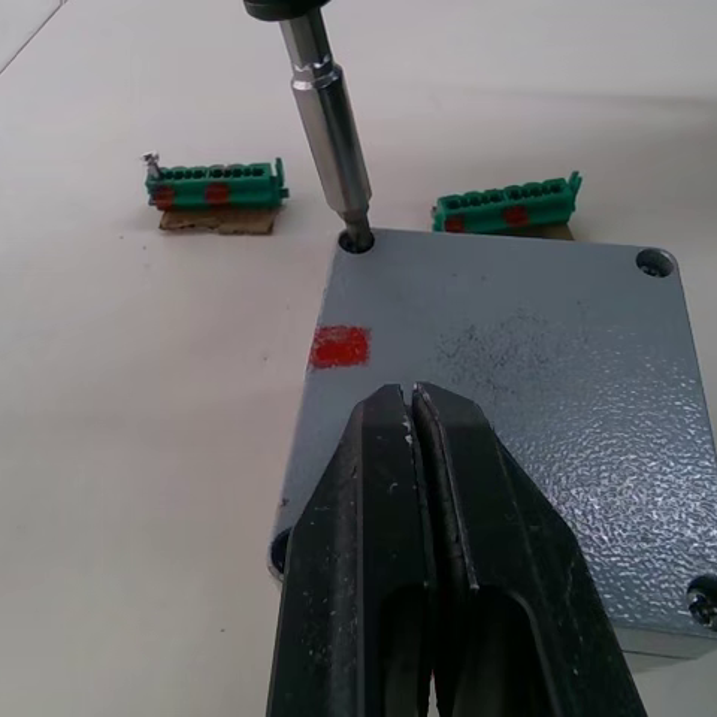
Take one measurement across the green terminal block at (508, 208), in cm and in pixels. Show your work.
Physical size: about 4.2 cm
Opposite edges: (434, 222), (575, 196)
Size in the image = sqrt((575 - 434)^2 + (222 - 196)^2) = 143 px
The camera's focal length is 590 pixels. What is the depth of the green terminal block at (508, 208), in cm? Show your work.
Distance = focal length * physical size / size in the image = 590 * 4.2 / 143 = 17.3 cm
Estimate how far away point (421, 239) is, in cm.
12.5
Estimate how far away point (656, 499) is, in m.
0.093
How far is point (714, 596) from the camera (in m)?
0.080
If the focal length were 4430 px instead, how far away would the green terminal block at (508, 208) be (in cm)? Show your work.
Distance = focal length * physical size / size in the image = 4430 * 4.2 / 143 = 130.1 cm
